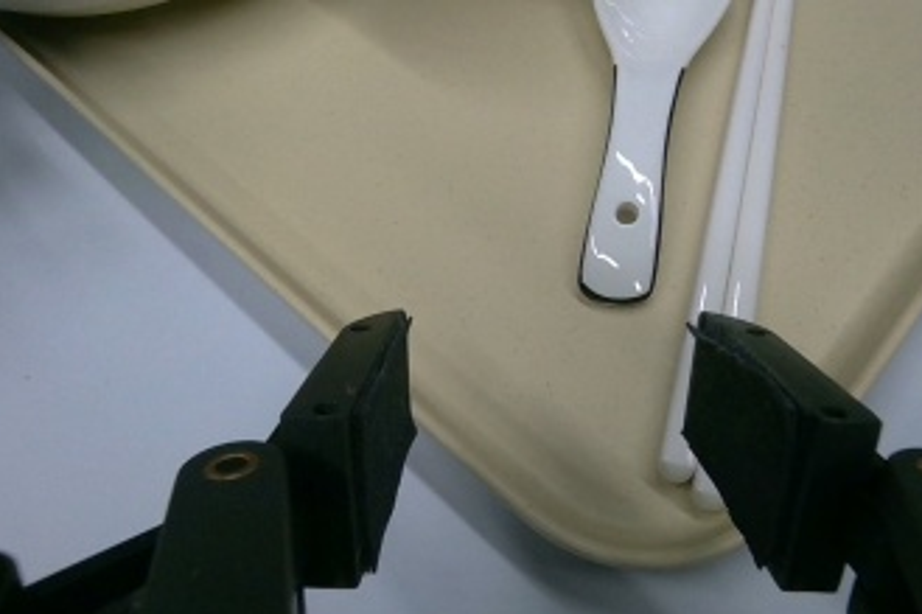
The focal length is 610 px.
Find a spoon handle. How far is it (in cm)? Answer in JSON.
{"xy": [615, 276], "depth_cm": 18.5}
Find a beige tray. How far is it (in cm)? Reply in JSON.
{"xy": [374, 133], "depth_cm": 21.6}
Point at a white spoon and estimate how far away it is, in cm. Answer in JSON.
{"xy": [657, 32], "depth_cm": 20.6}
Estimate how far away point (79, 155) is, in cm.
22.3
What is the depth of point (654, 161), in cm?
19.4
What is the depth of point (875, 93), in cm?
20.4
